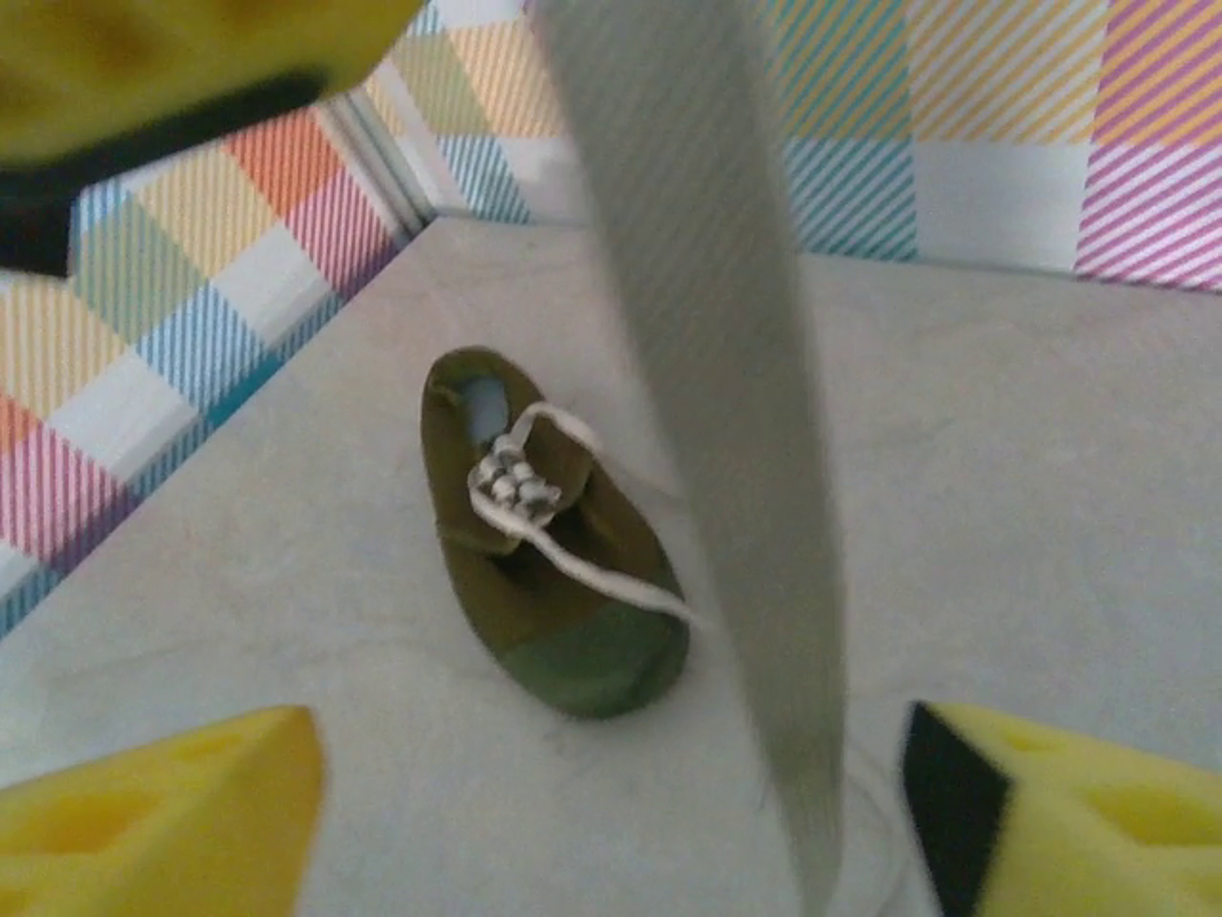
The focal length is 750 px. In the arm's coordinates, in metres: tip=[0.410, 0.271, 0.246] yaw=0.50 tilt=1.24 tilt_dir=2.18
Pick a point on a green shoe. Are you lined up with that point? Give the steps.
Green shoe: at (562, 577)
Going straight down, the gripper lands: below the image
Gap right in the image ≈ -0.085 m
Gap up in the image ≈ 0.167 m
Image right, in the arm's axes = (cos(yaw), sin(yaw)) = (cos(0.50), sin(0.50)) = (0.878, 0.479)
Image up, in the arm's axes = (-sin(yaw), cos(yaw)) = (-0.479, 0.878)
Move = gap right × image right + gap up × image up = -0.085 × (0.878, 0.479) + 0.167 × (-0.479, 0.878) = (-0.155, 0.106) m
Goal = tip + move = (0.410, 0.271) + (-0.155, 0.106) = (0.255, 0.377) m
Length of the move = √((-0.155)² + 0.106²) = 0.188 m
Lined up (within 0.02 m)? 0.188 ≥ 0.02, so no
